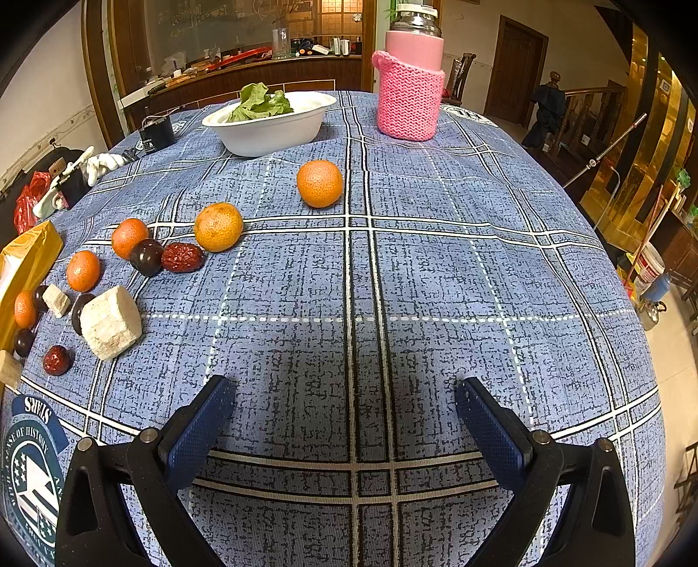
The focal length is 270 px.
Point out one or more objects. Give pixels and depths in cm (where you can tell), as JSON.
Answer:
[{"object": "plum", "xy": [146, 257], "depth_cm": 14.1}, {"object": "date", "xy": [182, 257], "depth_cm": 14.2}, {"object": "big pale chunk", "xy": [111, 323]}, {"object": "pink-sleeved bottle", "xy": [410, 83], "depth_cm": 21.4}]

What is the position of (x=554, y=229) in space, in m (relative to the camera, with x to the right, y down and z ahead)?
(0.189, -0.065, 0.181)

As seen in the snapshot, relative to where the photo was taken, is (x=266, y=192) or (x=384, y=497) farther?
(x=266, y=192)

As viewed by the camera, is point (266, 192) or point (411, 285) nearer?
point (411, 285)

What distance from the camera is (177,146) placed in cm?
28.9

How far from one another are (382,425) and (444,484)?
38 mm

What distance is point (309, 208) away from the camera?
18.9 cm

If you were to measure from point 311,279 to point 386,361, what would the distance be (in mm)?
62

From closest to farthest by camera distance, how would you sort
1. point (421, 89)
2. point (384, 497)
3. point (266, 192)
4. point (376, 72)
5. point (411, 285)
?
point (384, 497)
point (411, 285)
point (266, 192)
point (421, 89)
point (376, 72)

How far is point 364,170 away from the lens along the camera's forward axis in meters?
0.222

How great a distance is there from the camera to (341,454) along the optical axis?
95 mm

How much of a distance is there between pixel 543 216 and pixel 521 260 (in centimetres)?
8.5

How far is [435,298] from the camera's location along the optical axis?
0.140 metres

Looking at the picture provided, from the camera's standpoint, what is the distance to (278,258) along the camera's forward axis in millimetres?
158

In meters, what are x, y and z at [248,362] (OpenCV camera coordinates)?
(-0.045, 0.029, 0.118)

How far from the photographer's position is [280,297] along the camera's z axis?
0.461ft

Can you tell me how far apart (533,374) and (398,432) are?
0.078 meters

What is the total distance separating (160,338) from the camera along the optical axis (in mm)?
123
